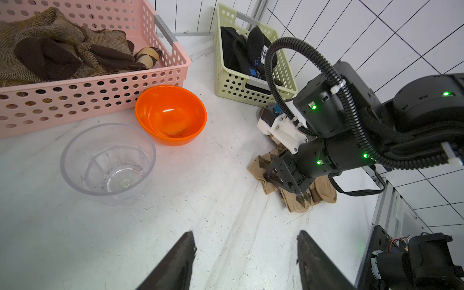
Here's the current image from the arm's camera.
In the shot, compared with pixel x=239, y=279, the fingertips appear higher.
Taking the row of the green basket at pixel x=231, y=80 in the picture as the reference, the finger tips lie below it.
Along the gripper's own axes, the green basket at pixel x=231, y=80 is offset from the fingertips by 19 mm left, 45 mm up and 331 mm forward.
